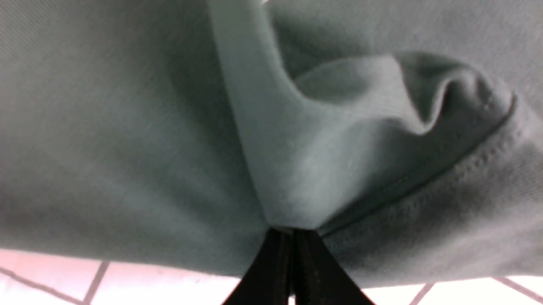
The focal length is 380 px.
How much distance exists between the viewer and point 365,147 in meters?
0.113

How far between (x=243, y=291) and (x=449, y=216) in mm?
67

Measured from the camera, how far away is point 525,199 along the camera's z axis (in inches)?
4.40

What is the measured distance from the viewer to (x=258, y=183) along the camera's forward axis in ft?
0.379

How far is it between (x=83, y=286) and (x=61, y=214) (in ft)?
0.117

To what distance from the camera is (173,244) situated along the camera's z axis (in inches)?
4.88

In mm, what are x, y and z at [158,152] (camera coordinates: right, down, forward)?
(-36, -2, 116)

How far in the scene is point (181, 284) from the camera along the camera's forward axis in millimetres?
138

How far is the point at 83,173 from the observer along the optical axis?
11.6 centimetres

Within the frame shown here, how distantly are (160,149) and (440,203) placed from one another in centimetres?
8.5

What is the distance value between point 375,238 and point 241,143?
50mm

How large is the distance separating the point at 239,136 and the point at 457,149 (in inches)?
2.57

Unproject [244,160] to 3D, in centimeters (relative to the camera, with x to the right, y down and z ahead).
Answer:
(-1.1, 0.0, 11.9)

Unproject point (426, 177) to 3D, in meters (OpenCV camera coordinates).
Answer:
(0.045, 0.005, 0.117)

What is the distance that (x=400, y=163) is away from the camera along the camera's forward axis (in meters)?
0.117

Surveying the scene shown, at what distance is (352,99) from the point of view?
0.346 ft

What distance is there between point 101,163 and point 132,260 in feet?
0.114

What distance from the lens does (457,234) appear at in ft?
0.377
